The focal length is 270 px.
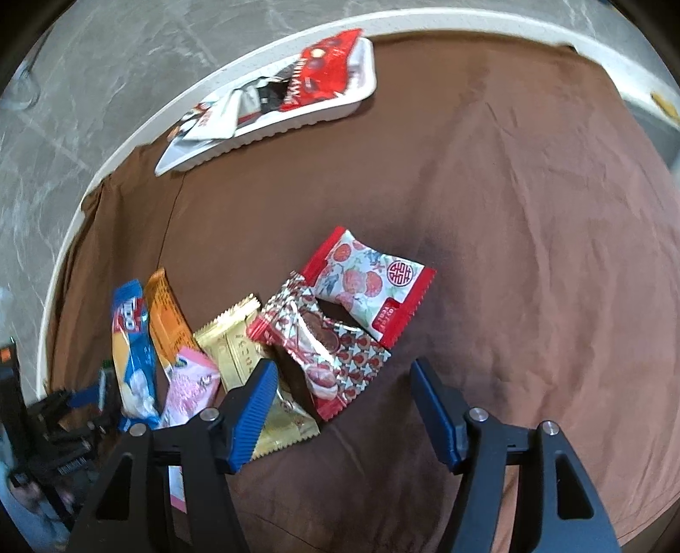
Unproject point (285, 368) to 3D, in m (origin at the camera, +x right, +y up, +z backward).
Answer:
(-0.031, -0.051, -0.140)

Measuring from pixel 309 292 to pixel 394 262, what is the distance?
46 millimetres

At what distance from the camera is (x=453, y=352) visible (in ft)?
0.380

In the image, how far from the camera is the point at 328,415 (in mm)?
114

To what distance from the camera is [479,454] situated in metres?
0.051

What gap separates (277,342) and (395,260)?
7.2 cm

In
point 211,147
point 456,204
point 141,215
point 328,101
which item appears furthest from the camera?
point 141,215

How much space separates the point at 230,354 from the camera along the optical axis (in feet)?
0.452

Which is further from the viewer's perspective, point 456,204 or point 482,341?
point 456,204

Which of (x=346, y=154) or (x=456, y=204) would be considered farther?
(x=346, y=154)

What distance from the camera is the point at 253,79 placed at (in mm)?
238

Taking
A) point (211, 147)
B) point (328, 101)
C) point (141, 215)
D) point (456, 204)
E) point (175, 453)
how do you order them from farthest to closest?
point (141, 215), point (211, 147), point (328, 101), point (456, 204), point (175, 453)

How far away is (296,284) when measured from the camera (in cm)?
14.1

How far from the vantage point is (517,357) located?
0.103 metres

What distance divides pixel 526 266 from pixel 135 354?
0.277m

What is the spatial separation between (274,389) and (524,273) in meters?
0.139

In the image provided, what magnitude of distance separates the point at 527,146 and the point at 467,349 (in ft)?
0.512

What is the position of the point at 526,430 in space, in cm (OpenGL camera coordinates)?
(6.4, -5.1, -6.1)

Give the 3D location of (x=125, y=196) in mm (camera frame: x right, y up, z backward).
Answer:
(-377, 147, -335)

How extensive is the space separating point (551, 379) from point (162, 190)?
42.7 centimetres

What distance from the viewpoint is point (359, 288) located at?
12.8 cm

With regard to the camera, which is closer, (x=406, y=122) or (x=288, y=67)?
(x=406, y=122)

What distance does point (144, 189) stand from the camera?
1.022 ft
